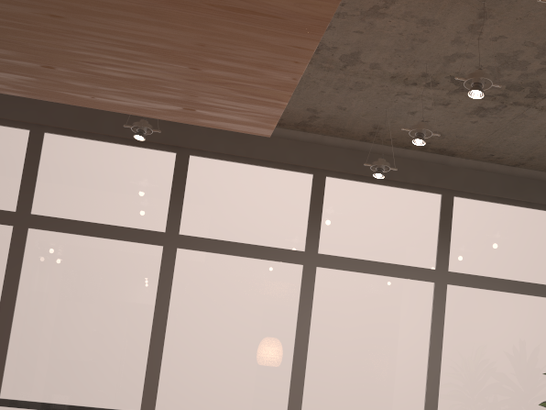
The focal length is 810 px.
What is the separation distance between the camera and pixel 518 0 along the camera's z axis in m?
3.77

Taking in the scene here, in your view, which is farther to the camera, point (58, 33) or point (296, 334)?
point (296, 334)

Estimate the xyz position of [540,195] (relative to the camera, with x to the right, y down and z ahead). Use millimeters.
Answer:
(2114, -73, 6274)

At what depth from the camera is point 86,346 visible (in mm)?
5591

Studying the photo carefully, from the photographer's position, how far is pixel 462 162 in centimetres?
628

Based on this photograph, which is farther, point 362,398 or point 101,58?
point 362,398

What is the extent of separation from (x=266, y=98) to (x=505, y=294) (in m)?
3.60

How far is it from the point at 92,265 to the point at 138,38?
3.17m

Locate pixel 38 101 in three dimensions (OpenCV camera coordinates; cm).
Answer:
(-164, -72, 583)

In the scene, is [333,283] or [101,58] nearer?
[101,58]

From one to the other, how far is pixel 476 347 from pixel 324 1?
4.24 meters

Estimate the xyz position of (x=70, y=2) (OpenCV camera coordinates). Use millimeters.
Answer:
(-626, -626, 2587)

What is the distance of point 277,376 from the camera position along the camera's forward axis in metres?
5.74

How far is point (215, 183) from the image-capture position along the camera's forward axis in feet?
19.5

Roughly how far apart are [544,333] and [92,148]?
12.0 ft

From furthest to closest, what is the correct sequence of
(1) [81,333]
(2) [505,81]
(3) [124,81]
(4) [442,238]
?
(4) [442,238] > (1) [81,333] > (2) [505,81] > (3) [124,81]

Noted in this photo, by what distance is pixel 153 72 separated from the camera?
10.1 ft

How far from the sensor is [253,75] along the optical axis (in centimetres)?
299

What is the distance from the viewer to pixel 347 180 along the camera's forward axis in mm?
6104

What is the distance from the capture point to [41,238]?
569cm

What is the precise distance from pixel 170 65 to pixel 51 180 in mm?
3038

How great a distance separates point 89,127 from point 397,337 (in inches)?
106

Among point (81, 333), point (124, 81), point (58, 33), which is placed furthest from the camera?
point (81, 333)
